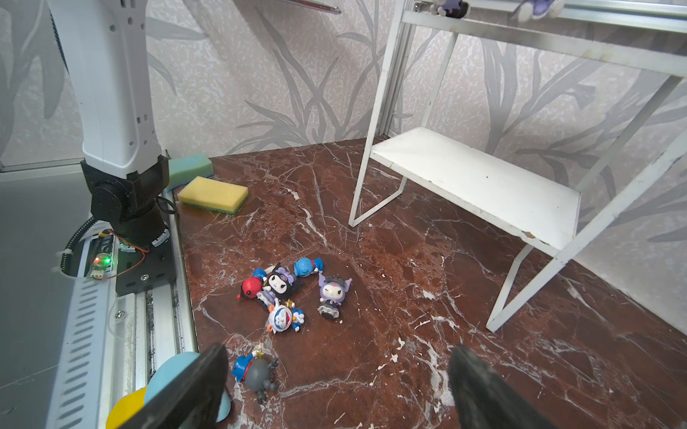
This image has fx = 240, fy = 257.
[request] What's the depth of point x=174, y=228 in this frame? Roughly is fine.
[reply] 17 inches.
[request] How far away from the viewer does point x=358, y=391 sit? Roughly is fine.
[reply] 11 inches.
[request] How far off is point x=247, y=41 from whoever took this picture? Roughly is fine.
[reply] 23 inches.
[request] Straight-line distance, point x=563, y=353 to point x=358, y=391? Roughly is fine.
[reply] 13 inches.
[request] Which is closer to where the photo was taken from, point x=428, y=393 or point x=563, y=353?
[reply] Point x=428, y=393.
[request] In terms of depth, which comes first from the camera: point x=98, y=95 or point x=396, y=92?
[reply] Point x=98, y=95.
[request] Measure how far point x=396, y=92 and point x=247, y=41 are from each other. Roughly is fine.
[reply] 20 inches.
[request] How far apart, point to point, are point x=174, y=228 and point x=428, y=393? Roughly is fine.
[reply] 19 inches.
